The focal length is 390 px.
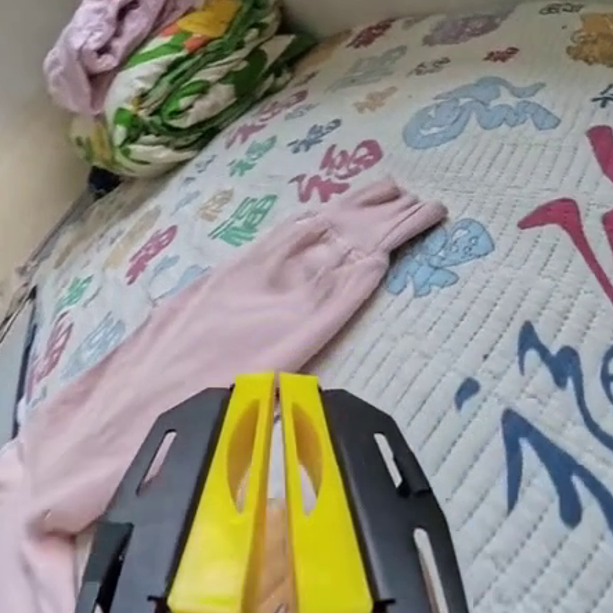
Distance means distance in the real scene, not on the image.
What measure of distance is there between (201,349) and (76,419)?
326 mm

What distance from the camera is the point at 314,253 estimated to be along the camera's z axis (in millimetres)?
556

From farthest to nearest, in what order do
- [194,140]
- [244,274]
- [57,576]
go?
1. [194,140]
2. [244,274]
3. [57,576]

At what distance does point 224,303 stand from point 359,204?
24.9 centimetres

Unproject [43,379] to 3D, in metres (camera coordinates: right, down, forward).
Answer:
(-0.706, 0.167, 0.899)

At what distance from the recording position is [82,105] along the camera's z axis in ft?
4.477

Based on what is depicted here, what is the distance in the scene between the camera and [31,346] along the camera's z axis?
4.006 ft

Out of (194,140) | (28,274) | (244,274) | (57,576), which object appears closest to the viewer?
(57,576)

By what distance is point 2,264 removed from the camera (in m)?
2.503

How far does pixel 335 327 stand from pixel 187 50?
4.605ft

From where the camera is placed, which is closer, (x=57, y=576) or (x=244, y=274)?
(x=57, y=576)

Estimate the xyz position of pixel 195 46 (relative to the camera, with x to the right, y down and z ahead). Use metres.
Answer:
(-0.386, -1.000, 1.315)

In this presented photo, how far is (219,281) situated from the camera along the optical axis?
2.132 feet

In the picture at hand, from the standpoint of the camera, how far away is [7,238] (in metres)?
2.492

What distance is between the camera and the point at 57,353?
95.9 cm

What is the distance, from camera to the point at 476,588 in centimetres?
19.9

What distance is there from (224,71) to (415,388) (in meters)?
1.473

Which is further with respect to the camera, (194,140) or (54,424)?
(194,140)

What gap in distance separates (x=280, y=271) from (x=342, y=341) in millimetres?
192

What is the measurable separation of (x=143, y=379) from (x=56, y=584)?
0.335 meters

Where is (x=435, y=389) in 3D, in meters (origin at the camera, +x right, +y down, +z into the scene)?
(0.111, 0.067, 0.321)

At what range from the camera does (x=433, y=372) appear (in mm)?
333
